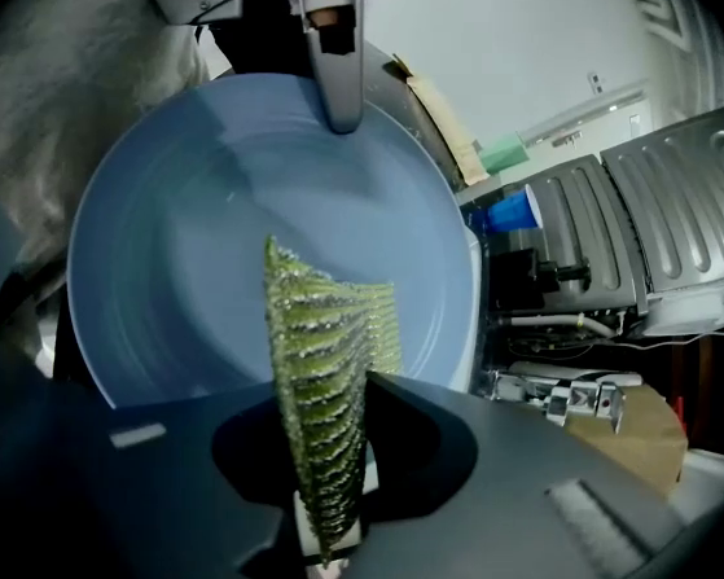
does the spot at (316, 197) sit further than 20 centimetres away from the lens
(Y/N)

N

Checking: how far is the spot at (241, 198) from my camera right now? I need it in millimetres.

103

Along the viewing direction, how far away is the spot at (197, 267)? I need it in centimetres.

9.0

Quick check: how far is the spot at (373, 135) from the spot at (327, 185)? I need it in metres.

0.058

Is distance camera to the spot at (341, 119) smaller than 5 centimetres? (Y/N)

N

